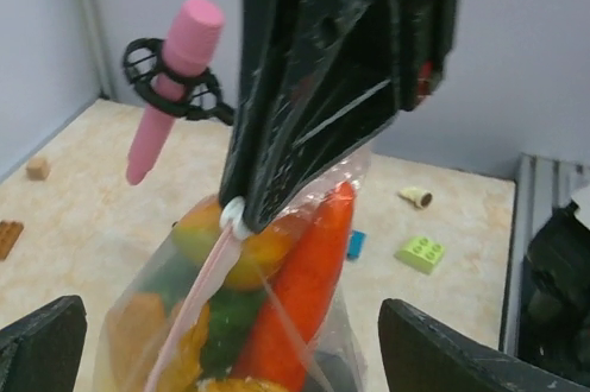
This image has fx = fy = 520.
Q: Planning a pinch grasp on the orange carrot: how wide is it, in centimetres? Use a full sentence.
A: The real-world width of the orange carrot is close to 3.0 cm.
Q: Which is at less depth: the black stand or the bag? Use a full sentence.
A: Between the black stand and the bag, the one more in the foreground is the bag.
